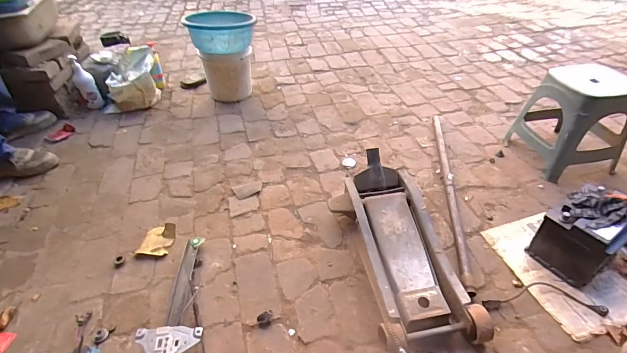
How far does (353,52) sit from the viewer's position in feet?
7.083

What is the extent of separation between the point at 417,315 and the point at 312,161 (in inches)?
28.78

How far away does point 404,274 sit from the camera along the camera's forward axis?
91.9 cm

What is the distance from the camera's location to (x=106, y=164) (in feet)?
4.696

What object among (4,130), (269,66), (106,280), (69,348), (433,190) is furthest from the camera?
(269,66)

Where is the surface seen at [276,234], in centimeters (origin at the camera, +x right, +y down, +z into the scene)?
(-12.1, 19.0, 113.7)

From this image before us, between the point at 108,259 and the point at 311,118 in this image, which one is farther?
the point at 311,118

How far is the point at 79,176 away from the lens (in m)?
1.369

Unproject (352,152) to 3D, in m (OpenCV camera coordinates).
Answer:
(0.164, -0.098, 1.440)

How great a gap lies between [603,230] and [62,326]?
1395mm

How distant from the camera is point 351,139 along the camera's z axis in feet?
4.959

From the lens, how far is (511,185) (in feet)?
4.103

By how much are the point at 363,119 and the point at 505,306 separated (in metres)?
0.963

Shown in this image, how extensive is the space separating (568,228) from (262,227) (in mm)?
875

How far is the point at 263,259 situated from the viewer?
1059mm

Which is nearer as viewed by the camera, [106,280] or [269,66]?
[106,280]

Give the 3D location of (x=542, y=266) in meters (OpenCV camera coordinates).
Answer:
(0.659, 0.260, 0.992)

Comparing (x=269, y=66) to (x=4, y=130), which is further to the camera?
(x=269, y=66)

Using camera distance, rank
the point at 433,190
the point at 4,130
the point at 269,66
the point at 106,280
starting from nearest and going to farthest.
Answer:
1. the point at 106,280
2. the point at 433,190
3. the point at 4,130
4. the point at 269,66

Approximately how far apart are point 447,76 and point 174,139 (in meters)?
1.417

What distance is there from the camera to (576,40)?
2087 millimetres

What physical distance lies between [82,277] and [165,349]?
399mm

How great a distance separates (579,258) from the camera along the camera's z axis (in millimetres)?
913
